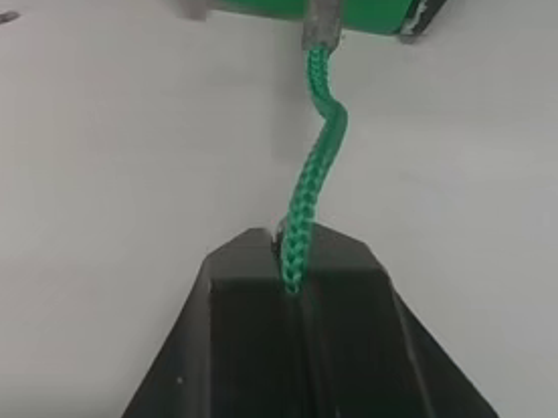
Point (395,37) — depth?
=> I'd estimate 0.121 meters.
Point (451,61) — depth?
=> I'd estimate 0.119 meters.
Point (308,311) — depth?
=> I'd estimate 0.072 meters.
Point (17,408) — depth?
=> I'd estimate 0.089 meters.
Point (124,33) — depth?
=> I'd estimate 0.115 meters.
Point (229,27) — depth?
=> I'd estimate 0.118 meters.
